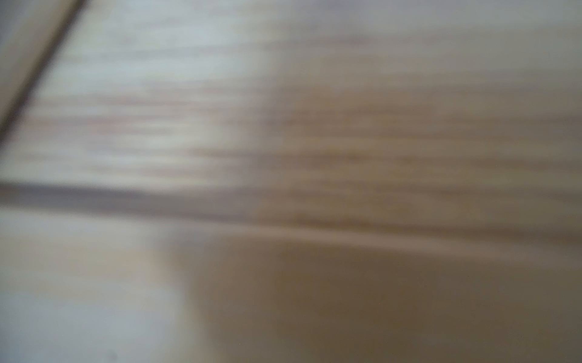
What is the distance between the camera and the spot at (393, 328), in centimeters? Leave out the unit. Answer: 3.0
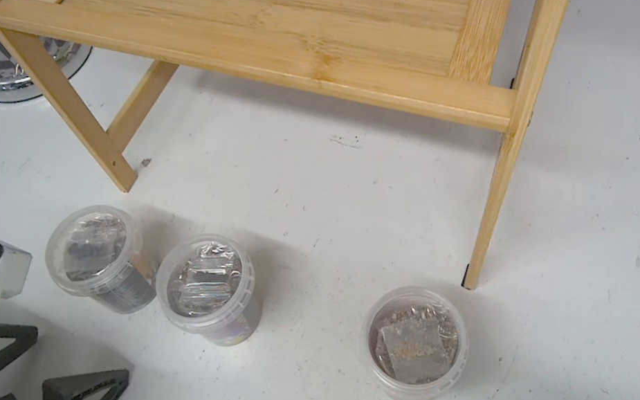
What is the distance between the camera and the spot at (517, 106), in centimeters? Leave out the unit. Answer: 21.7
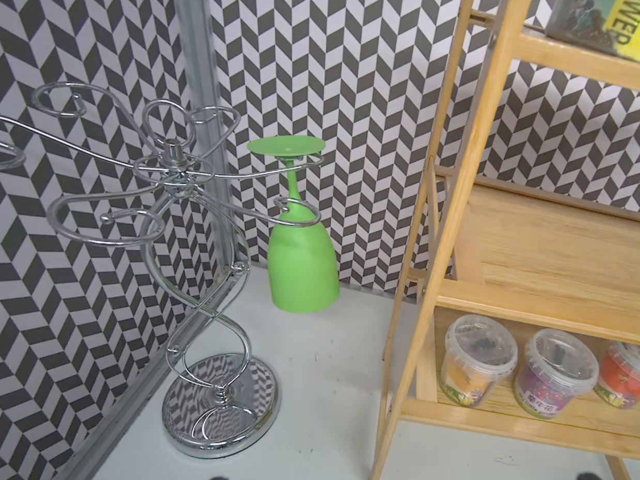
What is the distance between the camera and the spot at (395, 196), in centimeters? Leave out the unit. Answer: 62.0
